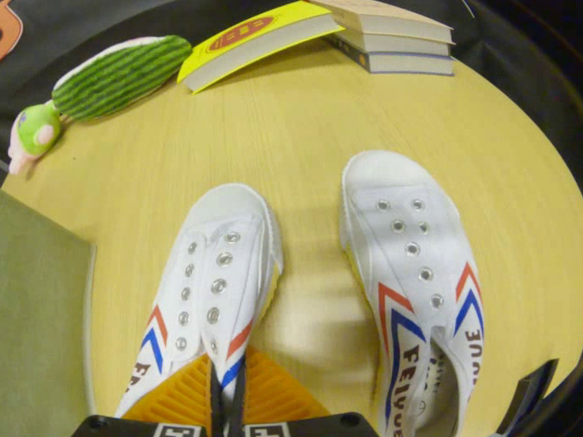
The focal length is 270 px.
What's the camera depth reading for the point at (89, 273) in cm? Leave out the unit.
21.4

Would you say the point at (150, 178) or the point at (281, 294) is farther from the camera?
point at (150, 178)

Estimate the extra distance from the camera to the point at (239, 160) compared with the point at (365, 242). Give it in cm. Leave out the unit.
11.1

Camera-to-point at (150, 137) range in cm? Leave out the unit.
33.3

What's the depth of the point at (315, 226) in this frame in cm? Leave out the unit.
21.6

How far is the point at (315, 226) to the point at (281, 294) in cm? Leave out the unit.
6.7

